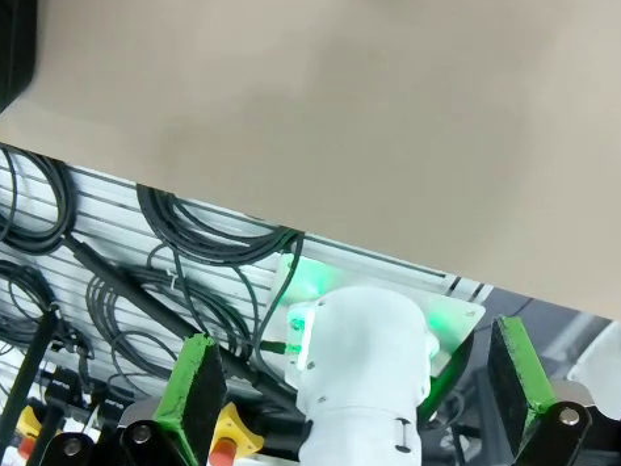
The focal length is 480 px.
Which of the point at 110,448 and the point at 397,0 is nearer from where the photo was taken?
the point at 110,448

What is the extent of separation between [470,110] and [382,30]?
0.208 feet

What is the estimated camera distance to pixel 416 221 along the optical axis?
287 mm

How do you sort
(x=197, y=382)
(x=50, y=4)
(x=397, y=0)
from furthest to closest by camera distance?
(x=50, y=4) > (x=397, y=0) > (x=197, y=382)

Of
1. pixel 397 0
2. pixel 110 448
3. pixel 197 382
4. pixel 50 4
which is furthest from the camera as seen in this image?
pixel 50 4

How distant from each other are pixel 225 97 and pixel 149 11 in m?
0.071

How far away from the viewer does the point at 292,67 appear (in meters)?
0.252

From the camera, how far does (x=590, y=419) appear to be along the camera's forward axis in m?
0.086

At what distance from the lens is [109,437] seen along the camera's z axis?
0.094 metres

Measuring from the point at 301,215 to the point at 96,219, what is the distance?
1.178 feet

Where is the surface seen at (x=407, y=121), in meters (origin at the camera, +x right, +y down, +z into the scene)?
(0.053, -0.061, 0.253)

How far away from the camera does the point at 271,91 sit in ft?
0.861

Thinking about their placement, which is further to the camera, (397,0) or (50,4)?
(50,4)

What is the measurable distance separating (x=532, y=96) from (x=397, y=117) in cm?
7.5

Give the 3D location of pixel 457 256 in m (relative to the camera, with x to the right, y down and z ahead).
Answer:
(0.093, 0.015, 0.294)

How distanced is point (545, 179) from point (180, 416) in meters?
0.235

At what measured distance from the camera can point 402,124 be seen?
0.255 metres

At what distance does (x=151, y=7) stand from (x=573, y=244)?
0.963 ft

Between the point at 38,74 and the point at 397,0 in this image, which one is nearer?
the point at 397,0

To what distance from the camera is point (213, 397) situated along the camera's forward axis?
11.8cm

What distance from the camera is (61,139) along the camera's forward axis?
0.318 m

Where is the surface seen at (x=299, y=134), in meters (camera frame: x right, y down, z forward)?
(-0.006, -0.057, 0.274)

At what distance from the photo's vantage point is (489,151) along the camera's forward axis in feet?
0.824
